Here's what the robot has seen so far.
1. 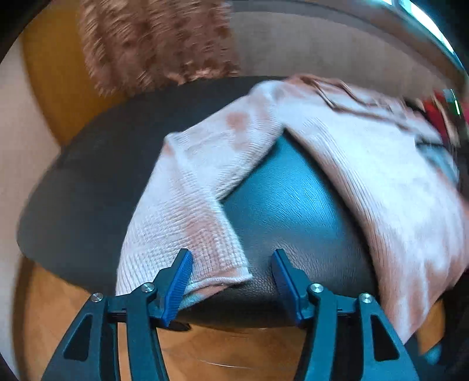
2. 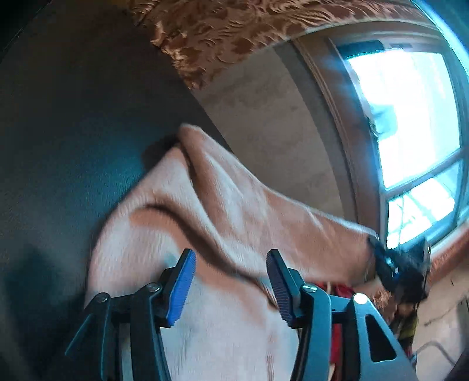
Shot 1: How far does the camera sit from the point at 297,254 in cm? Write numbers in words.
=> Thirteen centimetres.
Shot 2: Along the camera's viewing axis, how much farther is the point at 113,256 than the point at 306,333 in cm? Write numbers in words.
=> Six centimetres.
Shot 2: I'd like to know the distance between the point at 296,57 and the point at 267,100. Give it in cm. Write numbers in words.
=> Sixteen centimetres.
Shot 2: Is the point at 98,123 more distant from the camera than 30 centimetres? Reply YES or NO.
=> NO.
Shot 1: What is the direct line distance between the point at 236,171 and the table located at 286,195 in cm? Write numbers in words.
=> Five centimetres.
